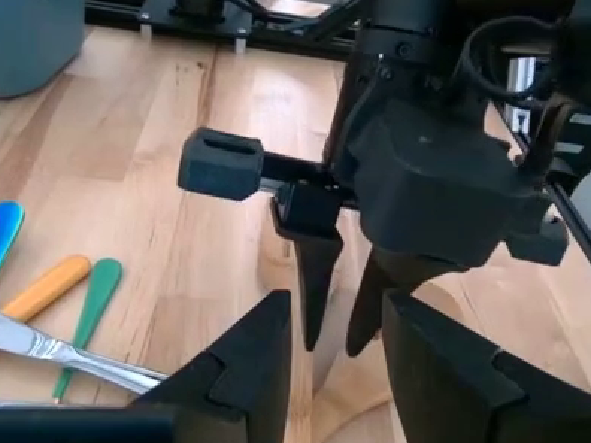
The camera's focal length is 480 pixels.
please estimate depth for pixel x=388, y=114
18.3 cm.
In this picture, how far from the camera is pixel x=312, y=97?
52.0 cm.
If you measured from the camera, how much farther would pixel x=90, y=231 be than pixel x=400, y=193?
17.5 cm.
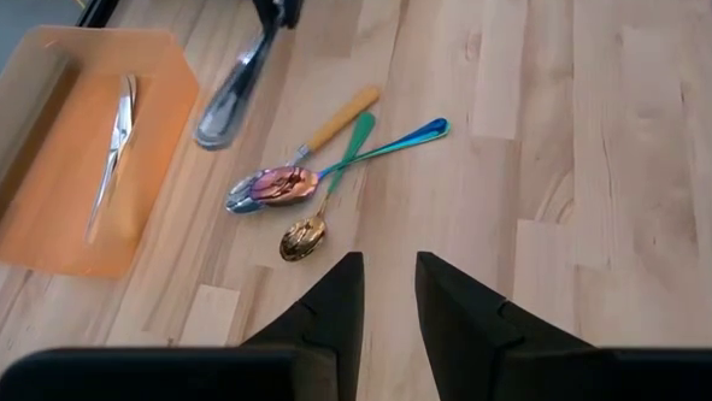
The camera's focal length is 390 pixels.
please estimate depth for pixel x=621, y=43
39.8 cm.
In this picture, how far from the camera is pixel x=281, y=330?
6.3 cm.
If you measured from the camera, how much farther would pixel x=678, y=9 be than pixel x=465, y=381?
33.5 cm.
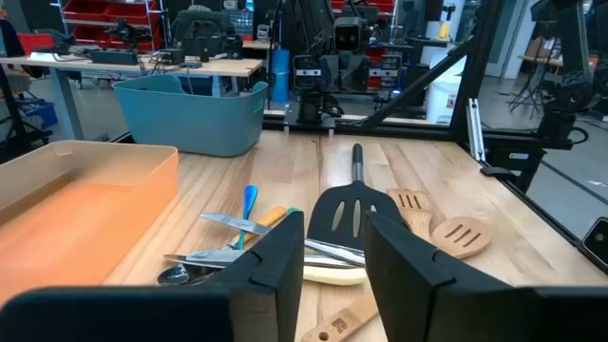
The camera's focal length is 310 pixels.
please estimate depth for pixel x=568, y=275
35.0 cm.
In this picture, how far from the camera is pixel x=509, y=87?
498.4 cm.
